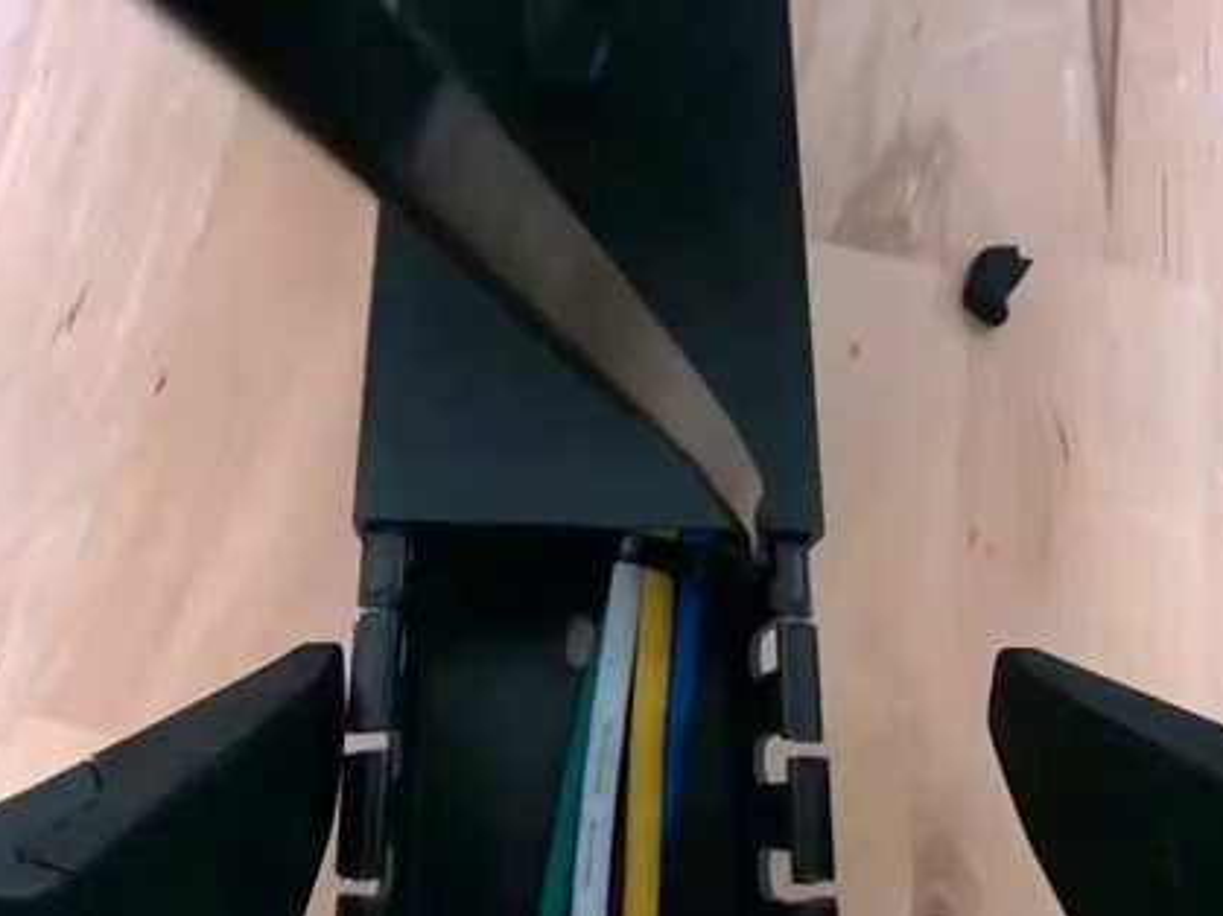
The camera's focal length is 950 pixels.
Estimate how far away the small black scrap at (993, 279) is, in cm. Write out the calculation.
True span ≈ 1.4 cm
Opposite edges: (977, 317), (1009, 245)
Span in the image = √((1009 - 977)² + (317 - 245)²) = 79 px
Depth = focal length · true span / span in the image = 950 · 1.4 / 79 = 16.8 cm
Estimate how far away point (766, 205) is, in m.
0.112
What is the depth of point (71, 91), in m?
0.166
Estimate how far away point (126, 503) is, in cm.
14.6
